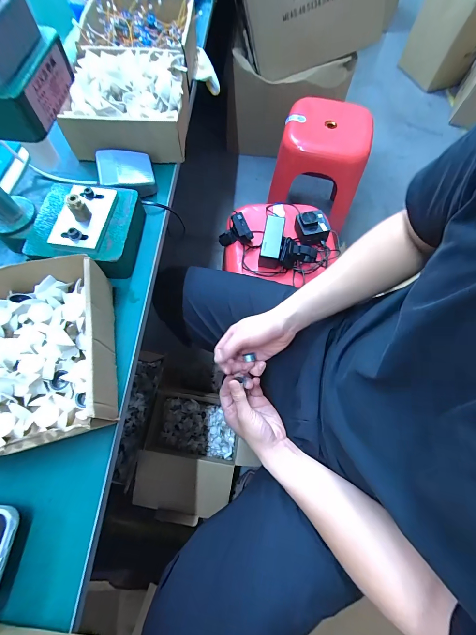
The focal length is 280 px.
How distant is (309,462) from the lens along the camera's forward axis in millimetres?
425

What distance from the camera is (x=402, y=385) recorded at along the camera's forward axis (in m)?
0.282

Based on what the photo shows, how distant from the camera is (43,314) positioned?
33.3 centimetres

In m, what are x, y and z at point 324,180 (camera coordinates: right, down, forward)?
(0.401, -0.636, 1.279)

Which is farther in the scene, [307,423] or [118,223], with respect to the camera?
[307,423]

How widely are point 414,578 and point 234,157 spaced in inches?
61.94

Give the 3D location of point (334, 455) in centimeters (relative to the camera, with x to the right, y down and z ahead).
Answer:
(13.8, 19.5, 39.2)

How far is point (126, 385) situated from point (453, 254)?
36.9cm

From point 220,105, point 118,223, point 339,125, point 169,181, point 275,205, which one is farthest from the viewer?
point 220,105

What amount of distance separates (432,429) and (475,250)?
156 millimetres

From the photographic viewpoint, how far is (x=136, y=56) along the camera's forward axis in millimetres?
481

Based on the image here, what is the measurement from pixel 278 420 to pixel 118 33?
774mm

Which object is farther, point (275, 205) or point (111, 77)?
point (275, 205)

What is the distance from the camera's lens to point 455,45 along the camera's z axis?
1427mm

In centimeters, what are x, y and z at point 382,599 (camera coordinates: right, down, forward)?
(15.8, 30.8, 30.1)

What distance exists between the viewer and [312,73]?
1113 millimetres

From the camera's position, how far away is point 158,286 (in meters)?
0.593

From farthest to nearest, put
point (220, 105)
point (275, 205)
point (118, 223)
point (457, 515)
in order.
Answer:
point (220, 105), point (275, 205), point (118, 223), point (457, 515)

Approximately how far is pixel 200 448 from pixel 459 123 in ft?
7.036

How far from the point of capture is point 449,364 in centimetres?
23.3

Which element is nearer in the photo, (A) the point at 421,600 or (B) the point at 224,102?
(A) the point at 421,600

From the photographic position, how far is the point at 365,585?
317 millimetres

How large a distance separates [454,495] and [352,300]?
10.54 inches
